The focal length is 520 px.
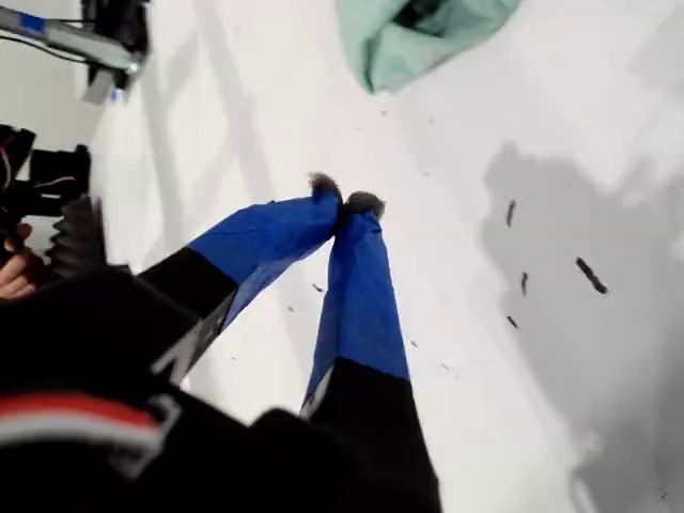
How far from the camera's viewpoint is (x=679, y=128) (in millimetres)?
166

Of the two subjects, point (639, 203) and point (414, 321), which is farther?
point (414, 321)

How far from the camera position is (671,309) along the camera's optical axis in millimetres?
170

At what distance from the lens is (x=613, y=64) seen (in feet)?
0.59

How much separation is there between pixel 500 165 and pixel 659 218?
62mm

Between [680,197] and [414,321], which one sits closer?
[680,197]

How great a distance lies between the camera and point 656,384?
17.5 centimetres

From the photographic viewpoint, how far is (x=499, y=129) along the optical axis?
0.21m

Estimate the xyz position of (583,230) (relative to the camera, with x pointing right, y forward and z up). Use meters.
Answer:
(0.088, 0.190, 0.009)

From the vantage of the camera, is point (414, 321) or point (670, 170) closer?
point (670, 170)

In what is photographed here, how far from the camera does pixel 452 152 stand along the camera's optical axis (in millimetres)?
232

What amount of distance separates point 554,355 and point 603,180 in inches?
2.64

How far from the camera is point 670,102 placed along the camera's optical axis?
168 millimetres

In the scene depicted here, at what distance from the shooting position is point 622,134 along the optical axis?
179mm

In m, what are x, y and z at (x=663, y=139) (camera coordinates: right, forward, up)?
(0.104, 0.170, 0.038)

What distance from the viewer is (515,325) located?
211mm

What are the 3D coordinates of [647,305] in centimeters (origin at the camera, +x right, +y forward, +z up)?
(10.2, 17.6, -1.6)

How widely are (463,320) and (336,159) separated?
11.8 centimetres

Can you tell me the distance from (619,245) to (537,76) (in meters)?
0.07

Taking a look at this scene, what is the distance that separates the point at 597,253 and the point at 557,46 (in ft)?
0.26
